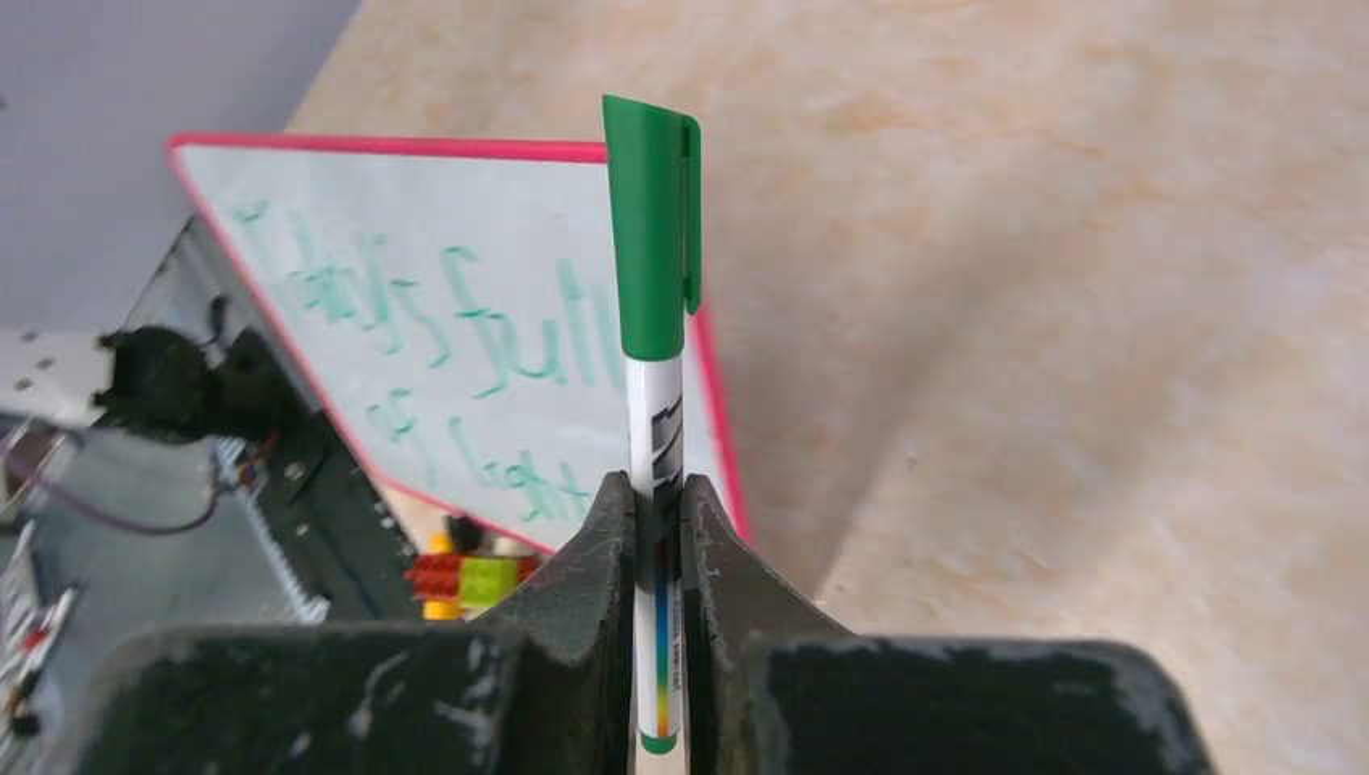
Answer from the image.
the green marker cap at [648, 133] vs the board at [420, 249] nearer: green marker cap
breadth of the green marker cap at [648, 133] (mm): 13
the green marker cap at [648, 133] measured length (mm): 39
